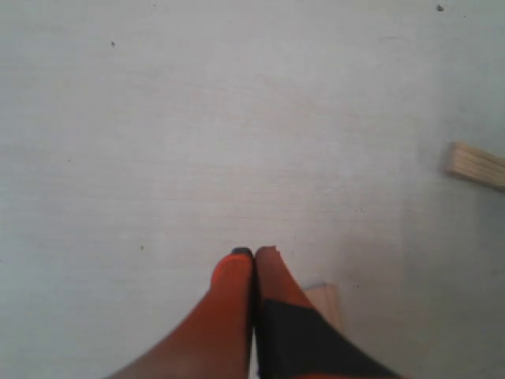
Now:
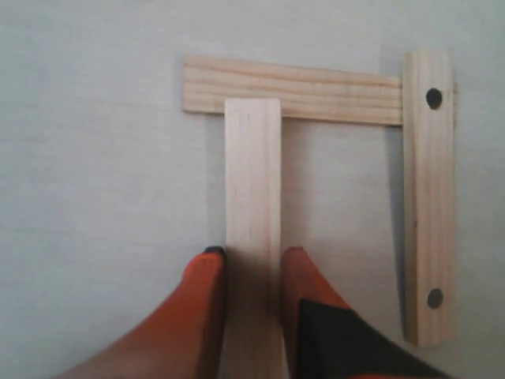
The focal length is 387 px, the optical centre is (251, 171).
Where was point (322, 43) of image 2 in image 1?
out of view
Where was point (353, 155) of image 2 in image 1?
out of view
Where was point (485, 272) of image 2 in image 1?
out of view
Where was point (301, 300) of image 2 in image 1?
on the gripper
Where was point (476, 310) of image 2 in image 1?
out of view
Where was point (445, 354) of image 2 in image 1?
out of view
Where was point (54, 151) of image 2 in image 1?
[412, 212]
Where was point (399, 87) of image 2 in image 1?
out of view
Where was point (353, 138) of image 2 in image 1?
out of view
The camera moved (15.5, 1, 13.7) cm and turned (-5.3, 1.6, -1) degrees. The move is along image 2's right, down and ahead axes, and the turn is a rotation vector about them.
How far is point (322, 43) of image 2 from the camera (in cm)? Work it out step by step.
Same point in image 1: out of view, so can't triangulate
Estimated depth ≈ 14.9 cm
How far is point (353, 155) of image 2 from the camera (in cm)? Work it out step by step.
Same point in image 1: out of view, so can't triangulate
Estimated depth ≈ 14.6 cm
